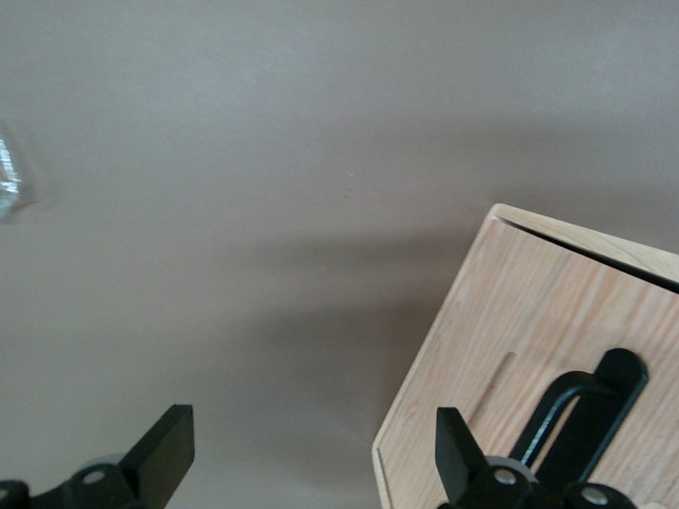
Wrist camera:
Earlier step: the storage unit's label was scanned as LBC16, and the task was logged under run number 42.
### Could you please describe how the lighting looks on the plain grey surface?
The lighting is soft and somewhat dim, with blurry shadows falling across the surface.

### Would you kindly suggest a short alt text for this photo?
Robot gripper near a small wooden box

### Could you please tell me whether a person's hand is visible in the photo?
No, there is no person's hand in view.

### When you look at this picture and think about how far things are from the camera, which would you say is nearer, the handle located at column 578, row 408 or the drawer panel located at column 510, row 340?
the handle

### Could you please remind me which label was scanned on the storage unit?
LBC16

